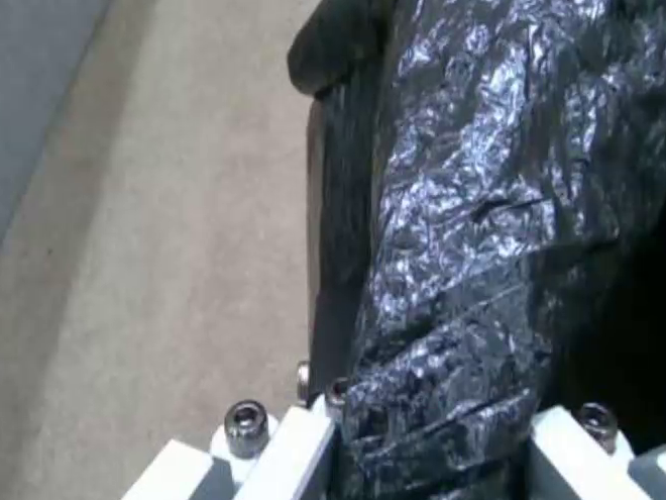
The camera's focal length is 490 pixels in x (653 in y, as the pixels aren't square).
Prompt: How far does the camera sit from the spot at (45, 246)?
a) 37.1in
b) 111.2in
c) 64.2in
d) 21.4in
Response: d) 21.4in

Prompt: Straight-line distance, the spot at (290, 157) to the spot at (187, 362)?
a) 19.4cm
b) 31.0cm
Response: a) 19.4cm

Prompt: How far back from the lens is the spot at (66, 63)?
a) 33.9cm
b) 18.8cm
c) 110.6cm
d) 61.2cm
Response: d) 61.2cm

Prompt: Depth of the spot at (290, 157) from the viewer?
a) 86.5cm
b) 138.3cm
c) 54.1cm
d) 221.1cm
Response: c) 54.1cm

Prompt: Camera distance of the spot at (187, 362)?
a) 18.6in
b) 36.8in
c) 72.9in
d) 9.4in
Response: a) 18.6in

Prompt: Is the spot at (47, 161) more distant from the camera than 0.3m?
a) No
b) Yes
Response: b) Yes

